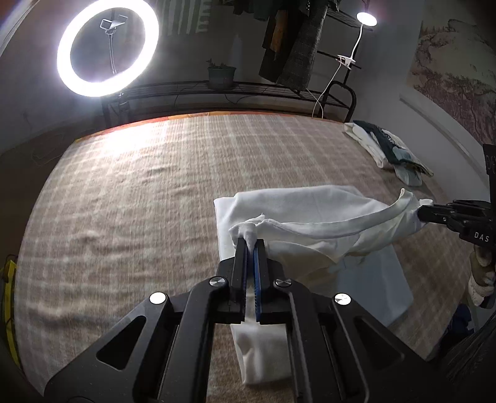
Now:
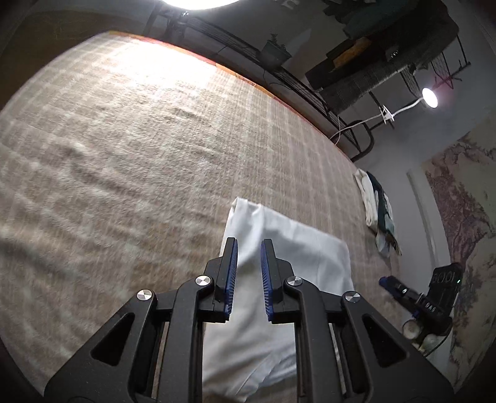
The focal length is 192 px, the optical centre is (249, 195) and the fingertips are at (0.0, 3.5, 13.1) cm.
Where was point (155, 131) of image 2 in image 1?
[139, 196]
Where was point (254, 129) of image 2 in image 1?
[218, 150]
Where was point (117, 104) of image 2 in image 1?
[105, 192]
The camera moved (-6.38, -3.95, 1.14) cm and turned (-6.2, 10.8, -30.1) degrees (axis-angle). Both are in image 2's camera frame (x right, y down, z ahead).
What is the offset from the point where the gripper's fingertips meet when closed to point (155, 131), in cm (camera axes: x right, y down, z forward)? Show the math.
Match in image 1: (139, 196)
Lens distortion: too large to triangulate
Depth by eye ≈ 19.4 cm
Right of the camera ≈ -10.9 cm
Down from the camera ≈ -7.4 cm
Offset = (right, down, depth) − fingertips = (-10.9, -7.4, 19.4) − (0.0, 3.5, 13.1) = (-10.9, -10.9, 6.3) cm
If I closed now, would that point be between the fingertips? no
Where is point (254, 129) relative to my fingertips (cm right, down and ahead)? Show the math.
Match in image 1: (218, 150)
Lens distortion: small
Without the rotation = (218, 150) rotated by (6.2, -10.8, 30.1) degrees = (214, 106)
Disparity in x = 214 − 254 = -40 px
Pixels from centre = 214 − 249 = -35 px
Depth = (focal length × move right − pixels from centre × move ahead) ÷ disparity = (192 × (-6.38) − (-35) × 1.14) ÷ (-40) = (-1224.96 − (-39.9)) ÷ (-40) = -1185.06 ÷ (-40) = 29.6 cm
Right of the camera ≈ 0.7 cm
Down from the camera ≈ -10.6 cm
Offset = (right, down, depth) − fingertips = (0.7, -10.6, 29.6) − (0.0, 3.5, 13.1) = (0.7, -14.1, 16.5) cm
If I closed now, would that point be between the fingertips? no
